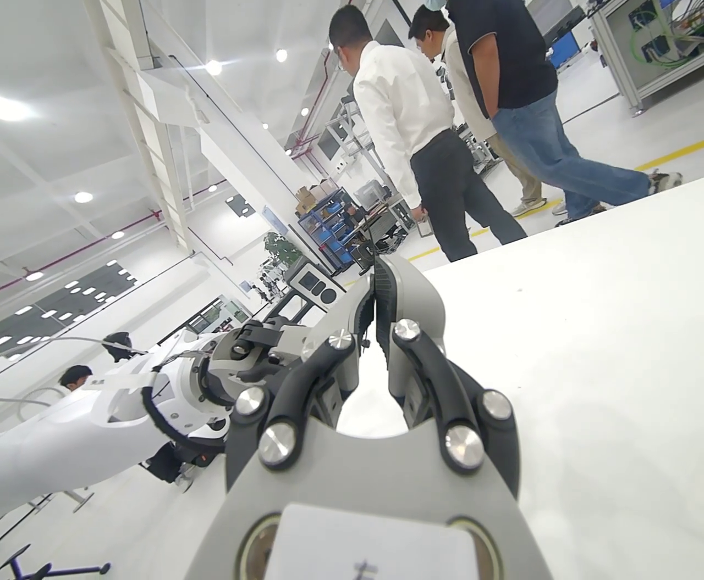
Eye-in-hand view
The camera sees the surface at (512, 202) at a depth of 246.0 centimetres.
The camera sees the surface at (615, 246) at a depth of 34.5 centimetres.
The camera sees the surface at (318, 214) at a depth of 436.7 centimetres.
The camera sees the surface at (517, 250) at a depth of 49.6 centimetres.
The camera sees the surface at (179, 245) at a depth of 640.6 centimetres.
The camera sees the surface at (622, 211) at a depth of 38.6 centimetres.
